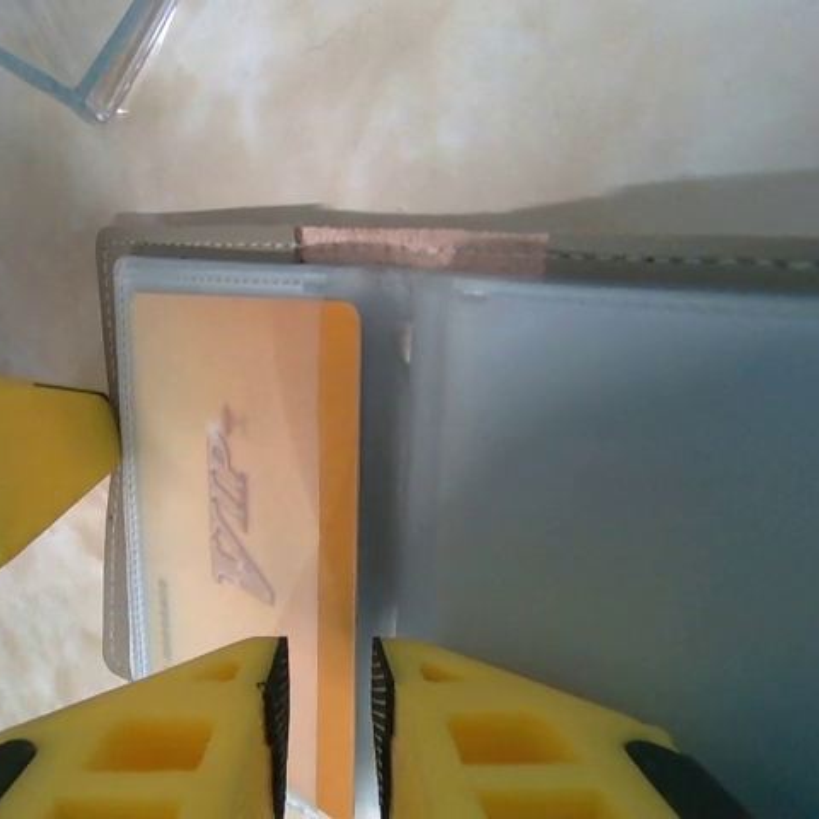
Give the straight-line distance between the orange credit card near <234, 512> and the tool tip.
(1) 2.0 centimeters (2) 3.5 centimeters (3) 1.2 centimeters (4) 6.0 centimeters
2
